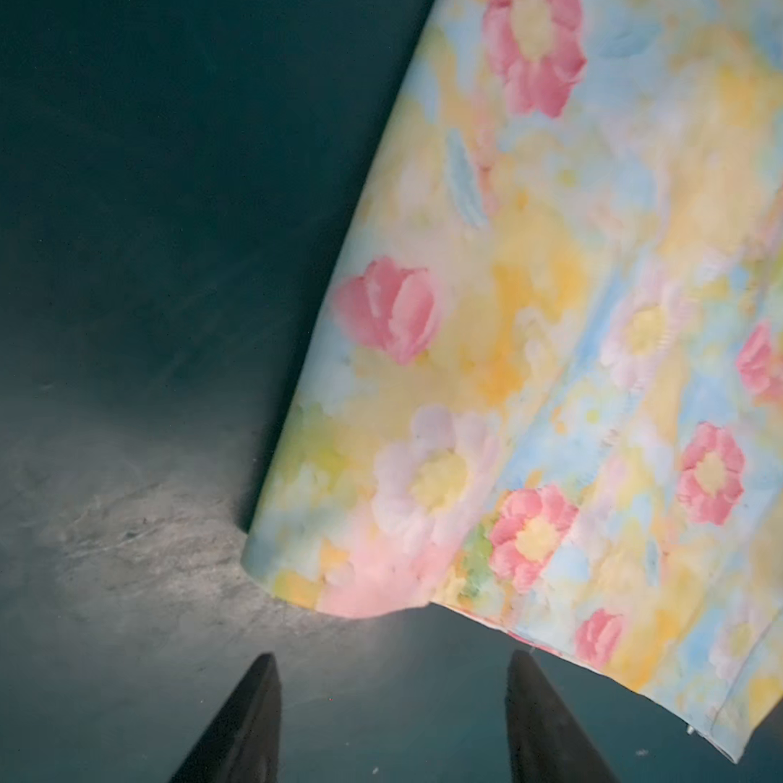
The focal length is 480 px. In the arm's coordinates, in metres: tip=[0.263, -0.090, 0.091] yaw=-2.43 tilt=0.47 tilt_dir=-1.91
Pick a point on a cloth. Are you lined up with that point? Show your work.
Cloth: at (703, 272)
Going straight down, the gripper lands at: (300, 503)
Gap right in the picture ≈ 0.169 m
Gap up in the picture ≈ 0.068 m
Picture right, in the arm's axes = (cos(yaw), sin(yaw)) = (cos(-2.43), sin(-2.43)) = (-0.757, -0.653)
Picture up, in the arm's axes = (-sin(yaw), cos(yaw)) = (0.653, -0.757)
Move = gap right * picture right + gap up * picture up = 0.169 * (-0.757, -0.653) + 0.068 * (0.653, -0.757) = (-0.084, -0.162) m
Goal = tip + move = (0.263, -0.090) + (-0.084, -0.162) = (0.179, -0.252) m
Length of the move = sqrt((-0.084)^2 + (-0.162)^2) = 0.182 m
Lined up (within 0.02 m)? 0.182 >= 0.02, so no
